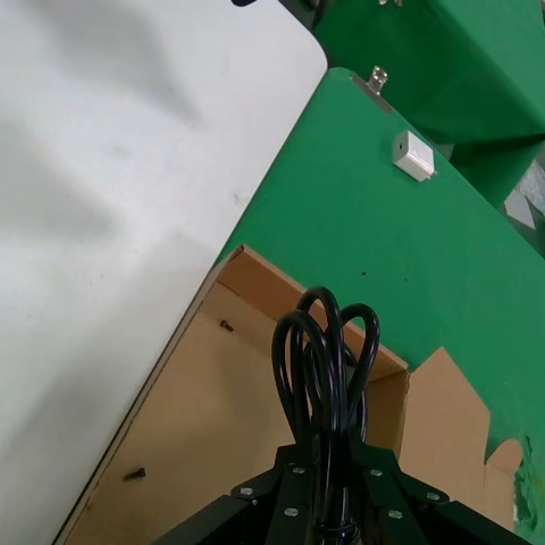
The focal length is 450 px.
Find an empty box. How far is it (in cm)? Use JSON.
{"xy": [194, 421], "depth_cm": 29.6}
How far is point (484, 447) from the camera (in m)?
0.445
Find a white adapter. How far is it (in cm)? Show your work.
Pixel: (414, 154)
Edge pixels: (393, 141), (434, 172)
Size in pixels = sqrt((434 - 393)**2 + (172 - 141)**2) = 51 px
Actual size ~ 6.8 cm
Depth = focal length * actual size / size in pixels = 450 * 6.8 / 51 = 60.0 cm
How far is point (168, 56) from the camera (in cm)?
41.6
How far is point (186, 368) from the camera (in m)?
0.308
